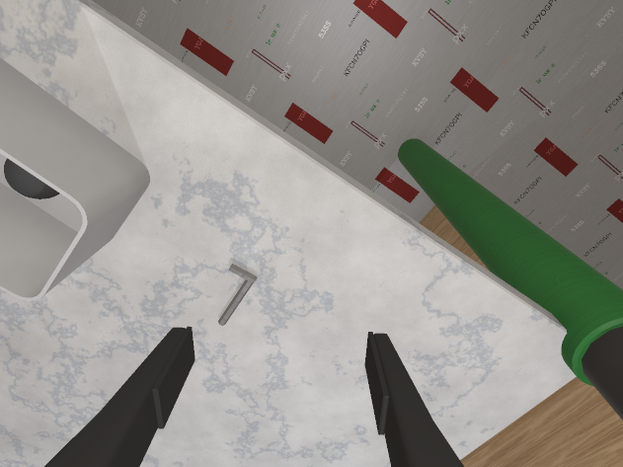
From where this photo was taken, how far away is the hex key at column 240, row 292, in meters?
The hex key at column 240, row 292 is at a depth of 0.329 m.

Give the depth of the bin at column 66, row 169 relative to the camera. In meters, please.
Measured from the camera, the bin at column 66, row 169 is 0.220 m away.

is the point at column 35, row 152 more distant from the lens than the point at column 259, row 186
no

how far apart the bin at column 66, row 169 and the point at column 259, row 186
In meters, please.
The segment joining the bin at column 66, row 169 and the point at column 259, row 186 has a length of 0.130 m.

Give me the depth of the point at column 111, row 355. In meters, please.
The point at column 111, row 355 has a depth from the camera of 0.376 m.

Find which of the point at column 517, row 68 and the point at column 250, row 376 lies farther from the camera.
For the point at column 517, row 68 versus the point at column 250, row 376, the deeper object is the point at column 517, row 68.

